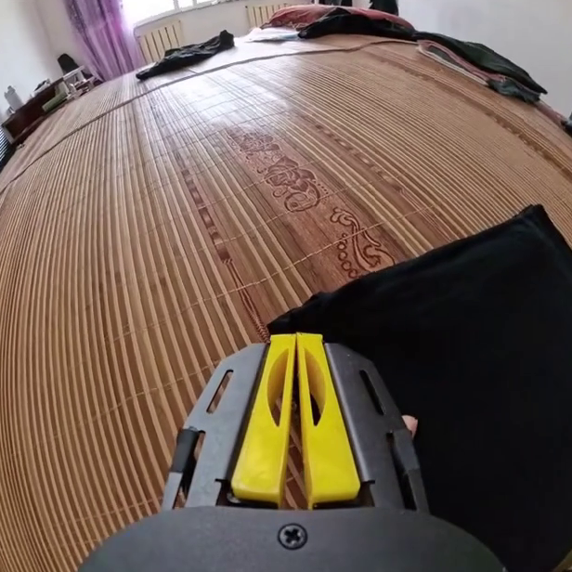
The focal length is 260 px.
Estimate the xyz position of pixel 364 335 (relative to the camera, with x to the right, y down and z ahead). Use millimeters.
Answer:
(61, 37, 195)

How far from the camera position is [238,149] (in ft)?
1.197

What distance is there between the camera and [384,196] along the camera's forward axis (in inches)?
11.35

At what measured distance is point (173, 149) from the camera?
39.3 centimetres

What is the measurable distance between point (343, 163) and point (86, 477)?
44.8cm

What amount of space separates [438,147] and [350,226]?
0.835 feet

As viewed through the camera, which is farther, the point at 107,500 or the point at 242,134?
the point at 242,134

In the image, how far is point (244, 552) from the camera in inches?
1.29

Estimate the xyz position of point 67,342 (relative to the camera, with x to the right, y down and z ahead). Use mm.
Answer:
(-241, 49, 223)

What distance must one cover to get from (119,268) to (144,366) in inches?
5.03

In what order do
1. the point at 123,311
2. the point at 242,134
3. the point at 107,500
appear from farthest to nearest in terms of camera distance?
the point at 242,134
the point at 123,311
the point at 107,500

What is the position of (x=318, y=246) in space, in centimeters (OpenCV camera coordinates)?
(3.2, -3.9, 25.4)

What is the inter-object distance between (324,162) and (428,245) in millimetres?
173

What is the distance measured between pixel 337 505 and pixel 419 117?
56.9cm

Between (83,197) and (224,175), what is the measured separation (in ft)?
0.878

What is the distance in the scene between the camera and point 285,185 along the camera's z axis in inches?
12.10

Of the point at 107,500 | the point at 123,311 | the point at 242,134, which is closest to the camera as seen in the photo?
the point at 107,500

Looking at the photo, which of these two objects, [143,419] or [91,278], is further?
[91,278]

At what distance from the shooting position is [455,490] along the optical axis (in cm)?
12.9

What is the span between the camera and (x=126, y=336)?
220 millimetres

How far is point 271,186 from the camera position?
1.012 ft

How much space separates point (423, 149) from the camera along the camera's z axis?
34.4 centimetres
